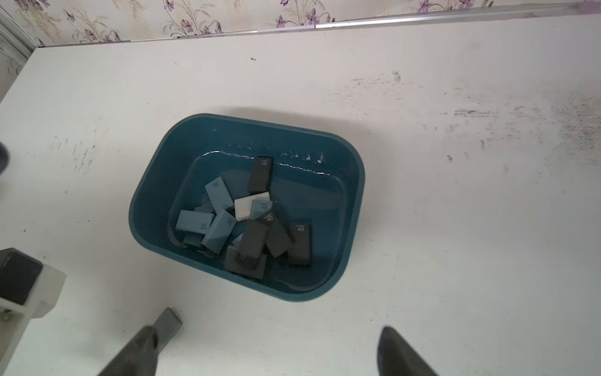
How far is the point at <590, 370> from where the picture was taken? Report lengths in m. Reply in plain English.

I'd say 0.283 m.

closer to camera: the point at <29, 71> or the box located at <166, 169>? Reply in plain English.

The box located at <166, 169> is nearer.

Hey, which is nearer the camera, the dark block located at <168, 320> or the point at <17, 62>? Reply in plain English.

The dark block located at <168, 320> is closer.

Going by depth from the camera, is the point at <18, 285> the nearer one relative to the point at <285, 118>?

yep

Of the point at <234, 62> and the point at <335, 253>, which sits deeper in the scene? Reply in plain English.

The point at <234, 62>, it's more distant.

